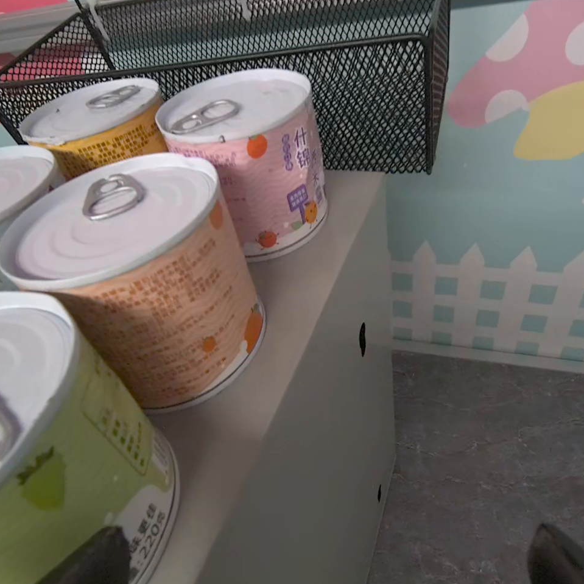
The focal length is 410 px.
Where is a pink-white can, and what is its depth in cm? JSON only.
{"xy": [242, 120], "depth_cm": 18.3}
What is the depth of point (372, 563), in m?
0.428
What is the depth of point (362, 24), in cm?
35.6
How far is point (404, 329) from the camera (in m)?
0.641
